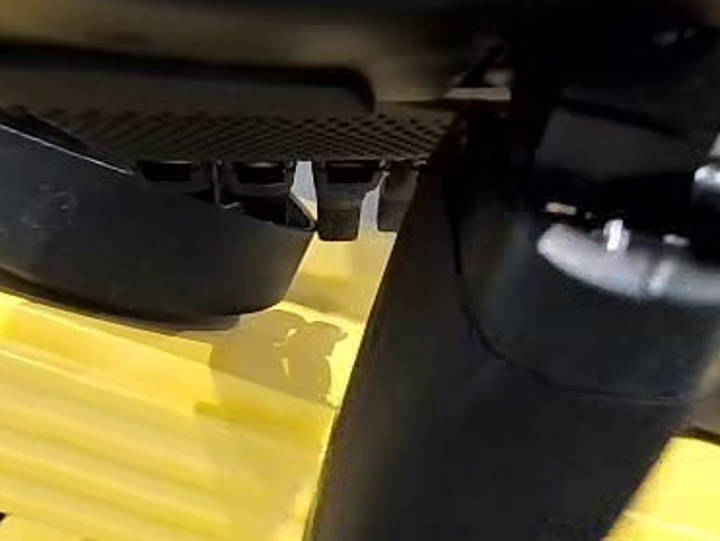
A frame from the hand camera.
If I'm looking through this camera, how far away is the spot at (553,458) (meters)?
0.066 m

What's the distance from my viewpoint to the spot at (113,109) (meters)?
0.065 m

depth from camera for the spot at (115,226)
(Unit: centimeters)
14.6 cm

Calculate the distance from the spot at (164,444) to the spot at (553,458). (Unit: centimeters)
10.1 cm

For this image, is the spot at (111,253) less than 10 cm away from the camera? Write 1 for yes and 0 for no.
0

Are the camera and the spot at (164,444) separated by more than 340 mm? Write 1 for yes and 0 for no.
0

